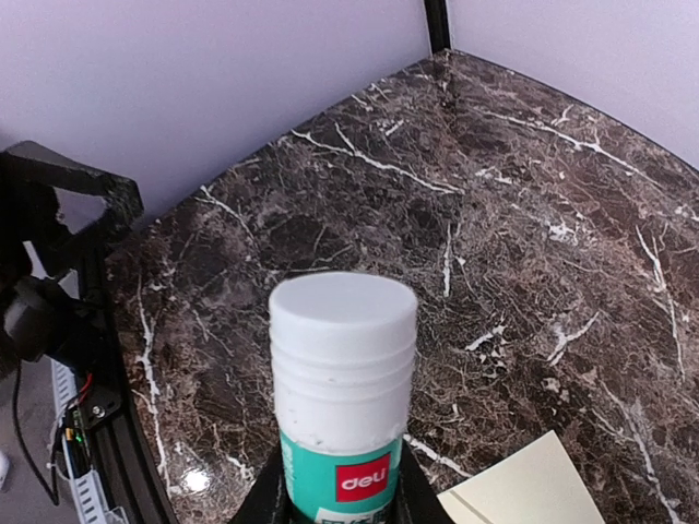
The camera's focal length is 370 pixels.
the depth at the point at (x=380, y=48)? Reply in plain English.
Looking through the camera, the point at (x=380, y=48) is about 59.9 centimeters away.
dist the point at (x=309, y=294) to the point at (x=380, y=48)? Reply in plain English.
The Euclidean distance from the point at (x=309, y=294) to the point at (x=380, y=48) measures 67.1 centimeters.
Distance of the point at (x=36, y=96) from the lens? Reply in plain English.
The point at (x=36, y=96) is at a depth of 33.9 centimeters.
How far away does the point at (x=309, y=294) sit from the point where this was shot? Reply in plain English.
The range from the camera to the point at (x=309, y=294) is 6.0 centimeters.
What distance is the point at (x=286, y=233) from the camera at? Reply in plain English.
The depth at the point at (x=286, y=233) is 42.4 centimeters.
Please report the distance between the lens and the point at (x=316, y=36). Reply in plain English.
From where the picture was taken, the point at (x=316, y=36) is about 52.2 centimeters away.
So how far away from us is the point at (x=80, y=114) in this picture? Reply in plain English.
The distance between the lens and the point at (x=80, y=114) is 39.3 centimeters.
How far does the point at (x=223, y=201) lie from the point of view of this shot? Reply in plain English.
The camera is separated from the point at (x=223, y=201) by 49.1 centimeters.
